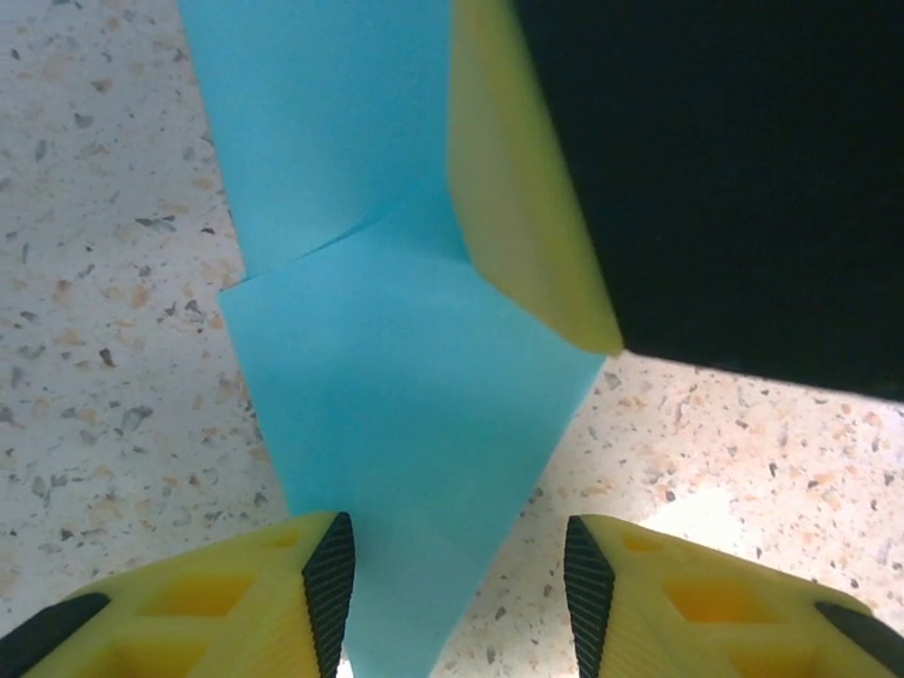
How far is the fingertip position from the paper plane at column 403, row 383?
3.0 centimetres from the fingertips.

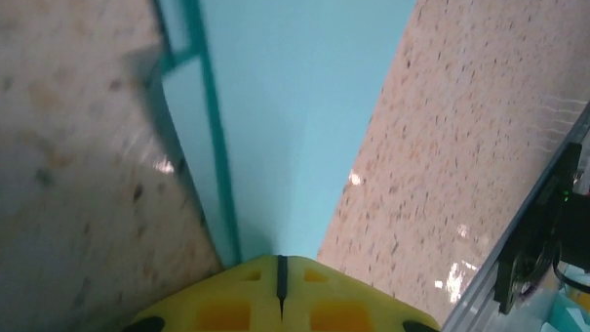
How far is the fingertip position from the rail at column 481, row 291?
24.1 centimetres from the fingertips.

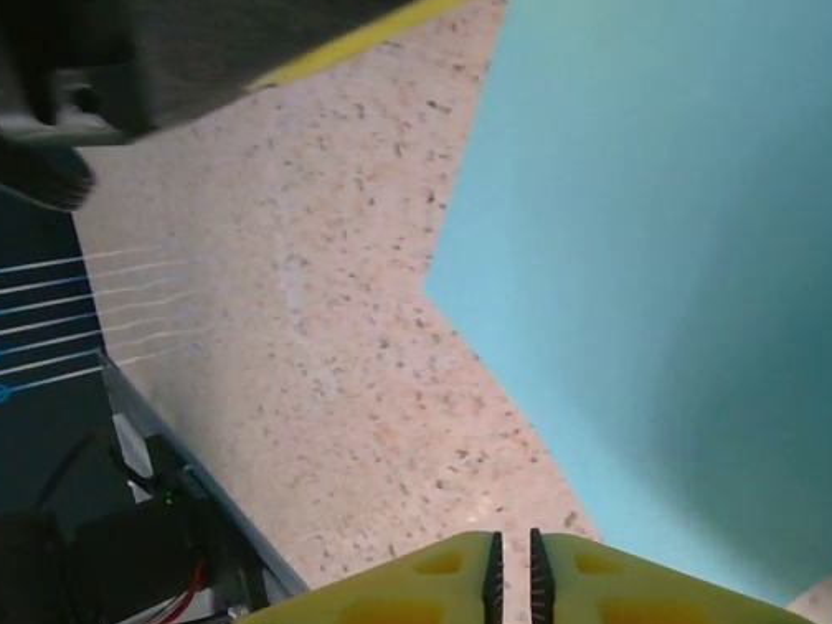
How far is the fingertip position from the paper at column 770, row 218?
5.9 centimetres from the fingertips.

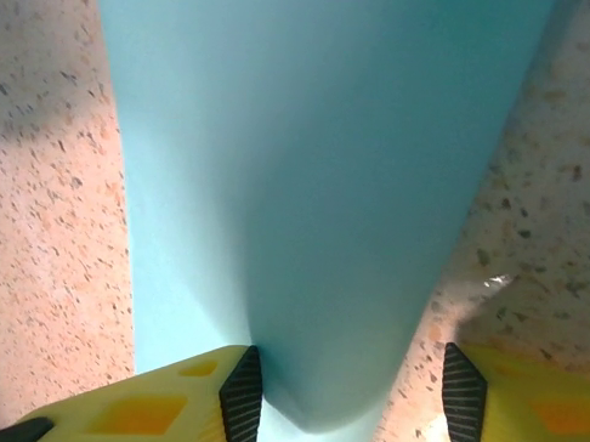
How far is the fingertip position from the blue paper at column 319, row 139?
4.5 centimetres from the fingertips.

